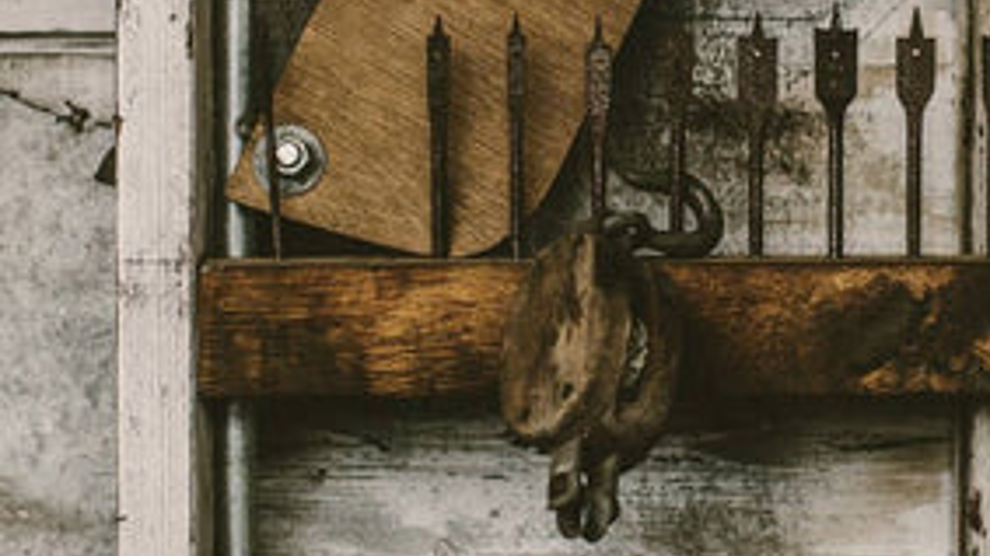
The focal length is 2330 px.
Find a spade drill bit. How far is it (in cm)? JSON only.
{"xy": [837, 103], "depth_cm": 104.6}
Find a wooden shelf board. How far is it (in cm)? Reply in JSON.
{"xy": [722, 326], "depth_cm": 100.9}
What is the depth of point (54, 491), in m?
1.10
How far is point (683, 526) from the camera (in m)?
1.09
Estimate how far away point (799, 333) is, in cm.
101.6
